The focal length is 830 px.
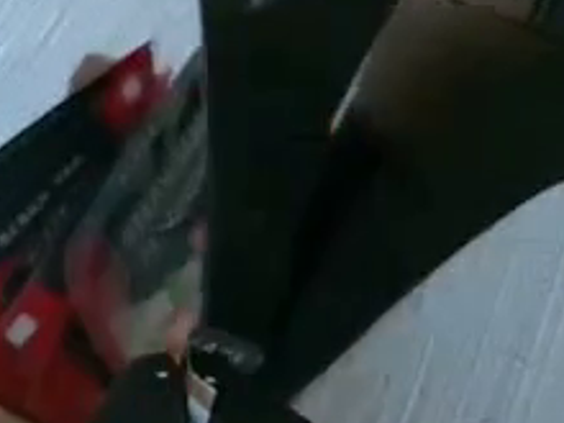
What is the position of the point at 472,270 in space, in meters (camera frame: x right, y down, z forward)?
(0.050, 0.016, 0.243)

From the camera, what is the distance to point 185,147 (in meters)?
0.15

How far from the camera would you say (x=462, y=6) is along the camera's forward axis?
0.365 ft

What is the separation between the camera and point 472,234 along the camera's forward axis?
110 mm

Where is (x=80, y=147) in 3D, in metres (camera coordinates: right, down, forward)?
(-0.039, -0.012, 0.157)

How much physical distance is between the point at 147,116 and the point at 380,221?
68mm

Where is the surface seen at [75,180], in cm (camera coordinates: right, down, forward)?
(-3.9, -0.6, 15.4)

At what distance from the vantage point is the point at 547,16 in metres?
0.10

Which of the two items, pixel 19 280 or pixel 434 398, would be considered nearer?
pixel 19 280

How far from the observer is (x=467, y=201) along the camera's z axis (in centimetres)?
10.8

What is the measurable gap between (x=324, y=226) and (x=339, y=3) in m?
0.04

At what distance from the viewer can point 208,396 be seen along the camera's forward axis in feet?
0.29

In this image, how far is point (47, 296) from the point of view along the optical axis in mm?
143

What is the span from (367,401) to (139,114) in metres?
0.10

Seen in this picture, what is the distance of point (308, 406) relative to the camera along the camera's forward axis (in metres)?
0.22

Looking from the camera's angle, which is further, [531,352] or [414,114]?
[531,352]

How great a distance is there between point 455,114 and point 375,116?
1.8cm

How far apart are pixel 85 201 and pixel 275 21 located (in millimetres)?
74

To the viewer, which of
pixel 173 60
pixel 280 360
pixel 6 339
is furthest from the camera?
pixel 173 60

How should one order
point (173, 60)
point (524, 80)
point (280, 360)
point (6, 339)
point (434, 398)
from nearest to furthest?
point (524, 80) < point (280, 360) < point (6, 339) < point (434, 398) < point (173, 60)

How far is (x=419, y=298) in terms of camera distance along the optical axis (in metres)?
0.24

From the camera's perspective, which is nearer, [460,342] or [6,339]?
[6,339]
